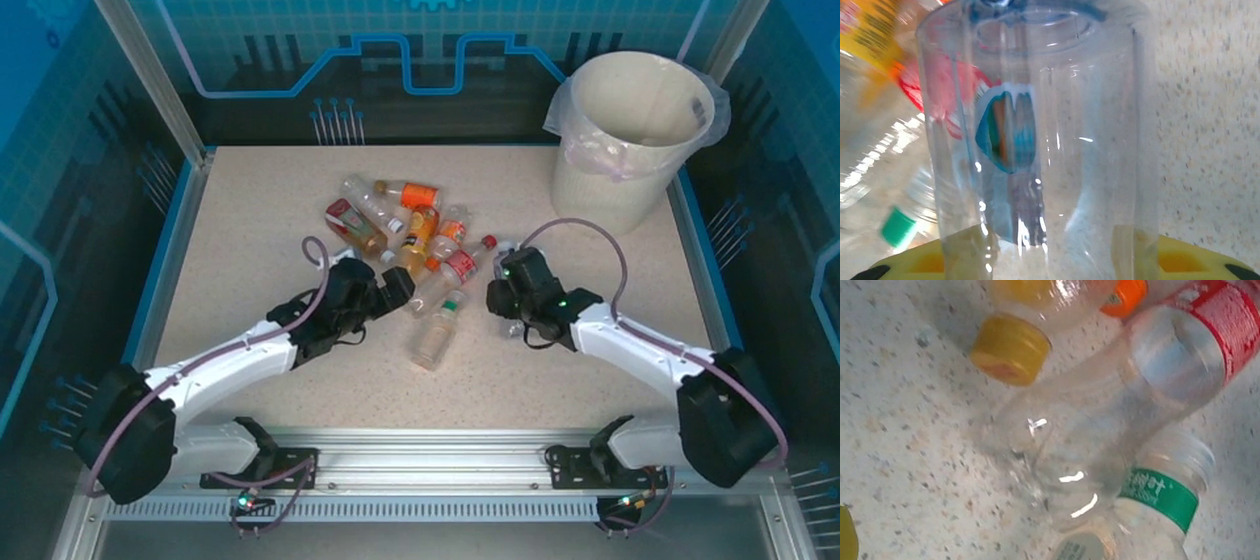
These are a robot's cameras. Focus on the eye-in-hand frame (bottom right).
The red-labelled bottle at (1185, 351) is located 142 mm from the end effector's fingertips.
